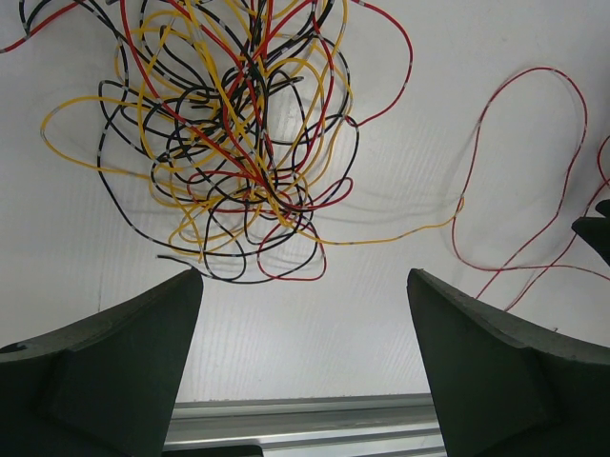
How much distance separates the camera from the spot at pixel column 143, row 281 (cm)?
23.0

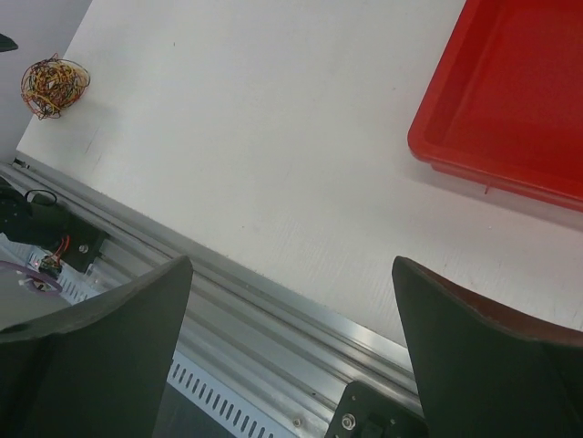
How much distance separates the camera from the spot at pixel column 280, row 29 (cm)?
49.9

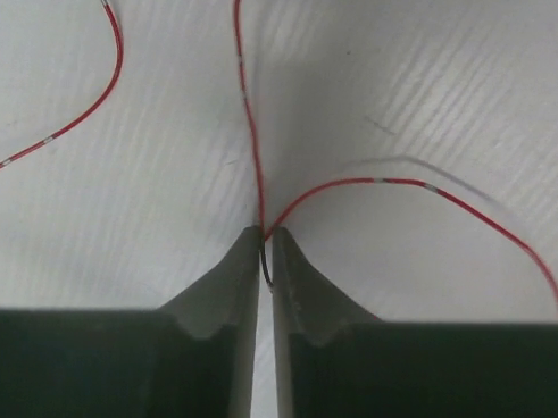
How much distance separates the camera from the spot at pixel column 310, row 290 (cm)?
9.2

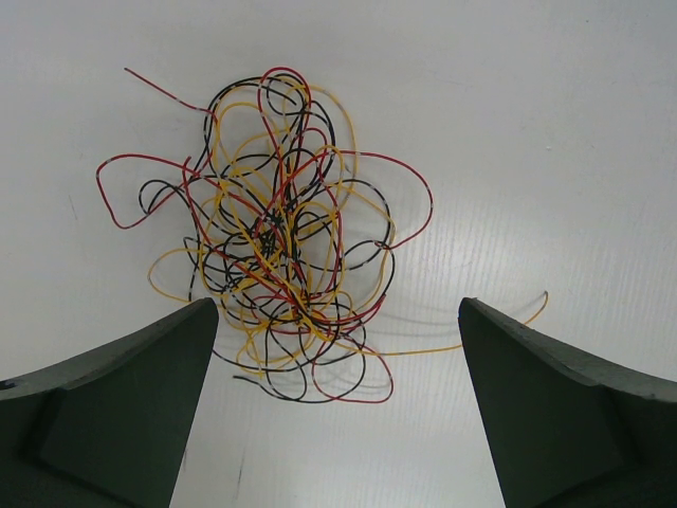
How much distance separates the camera from the spot at pixel column 152, row 399 (cm)?
10.0

